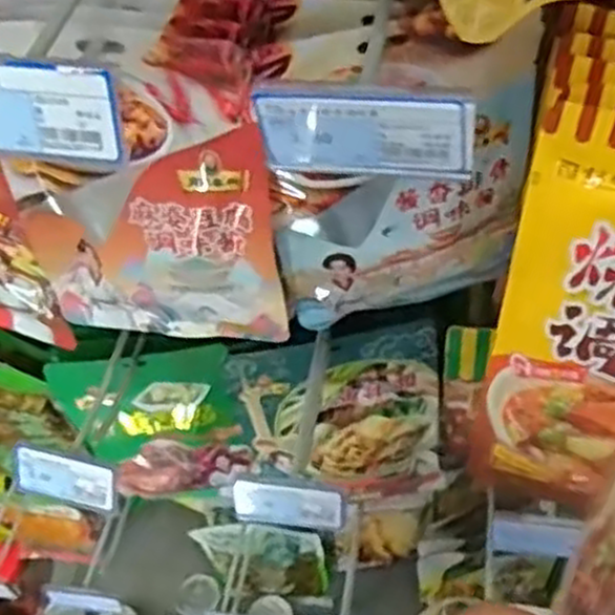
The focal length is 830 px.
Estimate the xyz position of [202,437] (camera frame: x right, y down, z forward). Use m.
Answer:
(-0.100, 0.123, 0.796)

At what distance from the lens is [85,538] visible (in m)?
1.13

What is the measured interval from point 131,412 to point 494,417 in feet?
1.26

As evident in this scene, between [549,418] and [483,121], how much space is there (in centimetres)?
16.6

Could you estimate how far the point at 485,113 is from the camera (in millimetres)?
417

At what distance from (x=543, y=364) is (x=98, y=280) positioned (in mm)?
267

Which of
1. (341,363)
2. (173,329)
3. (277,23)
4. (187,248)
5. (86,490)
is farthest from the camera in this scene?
(341,363)

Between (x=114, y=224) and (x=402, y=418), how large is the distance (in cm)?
42.2

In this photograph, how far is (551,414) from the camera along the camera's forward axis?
1.472ft

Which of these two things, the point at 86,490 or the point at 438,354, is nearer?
the point at 86,490

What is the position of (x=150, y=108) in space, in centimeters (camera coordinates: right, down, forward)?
(-7.7, -9.8, 41.0)

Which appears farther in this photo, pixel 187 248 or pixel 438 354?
pixel 438 354

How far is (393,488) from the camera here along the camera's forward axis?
34.88 inches

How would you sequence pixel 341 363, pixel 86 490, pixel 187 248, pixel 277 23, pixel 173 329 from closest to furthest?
pixel 277 23, pixel 187 248, pixel 173 329, pixel 86 490, pixel 341 363

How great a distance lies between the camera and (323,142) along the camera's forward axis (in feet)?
1.03

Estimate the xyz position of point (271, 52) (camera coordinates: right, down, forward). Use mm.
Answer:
(-17, -117, 379)

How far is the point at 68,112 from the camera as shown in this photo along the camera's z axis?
327mm

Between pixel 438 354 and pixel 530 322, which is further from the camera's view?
pixel 438 354

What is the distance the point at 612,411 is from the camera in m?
0.43

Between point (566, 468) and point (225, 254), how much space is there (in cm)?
22.7

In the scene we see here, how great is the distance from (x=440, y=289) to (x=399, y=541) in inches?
26.15

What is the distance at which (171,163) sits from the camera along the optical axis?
428mm

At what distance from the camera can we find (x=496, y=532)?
573 millimetres
